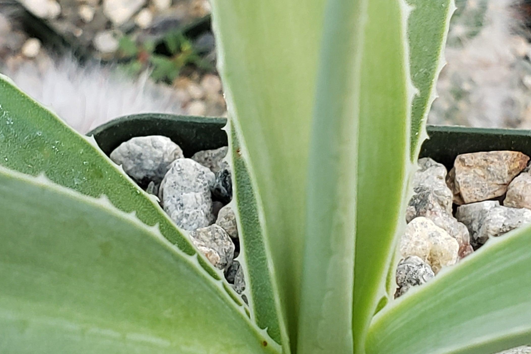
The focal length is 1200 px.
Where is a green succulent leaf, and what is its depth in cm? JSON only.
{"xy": [259, 262], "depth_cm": 17.2}
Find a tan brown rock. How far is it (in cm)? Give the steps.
Position in the image: (485, 175)
Endpoints: (450, 187), (528, 157)
Apparent size = sqrt((528 - 450)**2 + (187 - 157)**2) = 84 px
Real size ~ 1.5 cm
Distance from the camera = focal length * real size / apparent size = 1200 * 1.5 / 84 = 21.4 cm
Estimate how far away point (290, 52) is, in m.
0.154
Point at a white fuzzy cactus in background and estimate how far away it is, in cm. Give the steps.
Position in the image: (90, 91)
Endpoints: (8, 75), (181, 107)
Apparent size = sqrt((181 - 8)**2 + (107 - 75)**2) = 176 px
Real size ~ 3.9 cm
Distance from the camera = focal length * real size / apparent size = 1200 * 3.9 / 176 = 26.6 cm
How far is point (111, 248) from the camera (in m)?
0.141
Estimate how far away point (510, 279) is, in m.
0.138
